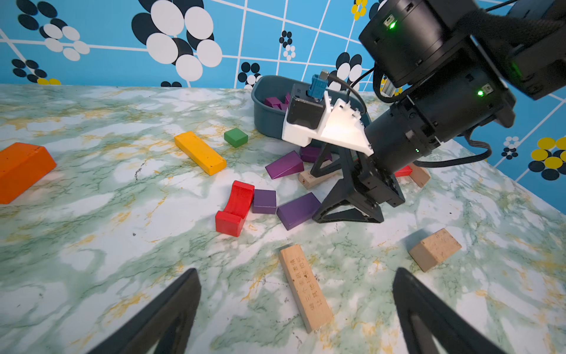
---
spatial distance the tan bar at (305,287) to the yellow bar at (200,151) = 231 mm
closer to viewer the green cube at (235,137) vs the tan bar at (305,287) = the tan bar
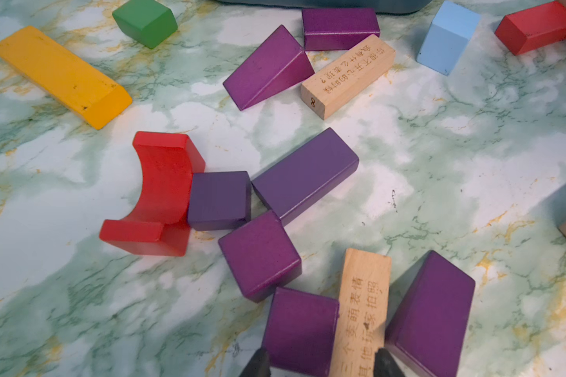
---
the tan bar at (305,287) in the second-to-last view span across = 28 mm
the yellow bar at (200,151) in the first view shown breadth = 32 mm
